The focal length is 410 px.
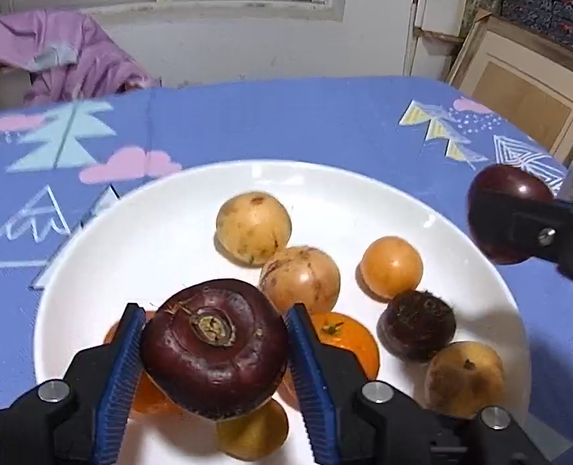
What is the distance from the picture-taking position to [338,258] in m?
0.266

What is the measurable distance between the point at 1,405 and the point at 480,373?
23.3 cm

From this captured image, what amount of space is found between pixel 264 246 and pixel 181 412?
106mm

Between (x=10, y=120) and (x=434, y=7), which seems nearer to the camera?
(x=10, y=120)

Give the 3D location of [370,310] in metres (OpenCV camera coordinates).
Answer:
(0.051, 0.046, 0.237)

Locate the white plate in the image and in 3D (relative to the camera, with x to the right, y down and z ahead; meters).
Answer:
[168, 229], at (-0.074, -0.002, 0.250)

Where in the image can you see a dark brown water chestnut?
[215, 350]

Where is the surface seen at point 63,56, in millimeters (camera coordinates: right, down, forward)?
(-494, -405, 765)

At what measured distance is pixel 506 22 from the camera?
3.770ft

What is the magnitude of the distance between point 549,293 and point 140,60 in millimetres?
1225

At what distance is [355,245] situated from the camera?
10.85 inches

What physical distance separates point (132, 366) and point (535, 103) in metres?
1.347

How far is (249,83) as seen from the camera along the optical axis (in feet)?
1.550

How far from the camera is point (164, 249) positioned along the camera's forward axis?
24.3cm

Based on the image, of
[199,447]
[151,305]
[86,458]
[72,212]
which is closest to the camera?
[86,458]

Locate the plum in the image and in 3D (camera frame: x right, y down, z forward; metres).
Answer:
(509, 186), at (0.086, -0.016, 0.139)

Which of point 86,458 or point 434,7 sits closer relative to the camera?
point 86,458

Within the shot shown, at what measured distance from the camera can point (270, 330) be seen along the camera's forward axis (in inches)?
4.39

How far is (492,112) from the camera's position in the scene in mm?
525

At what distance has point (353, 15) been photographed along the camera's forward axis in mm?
1245
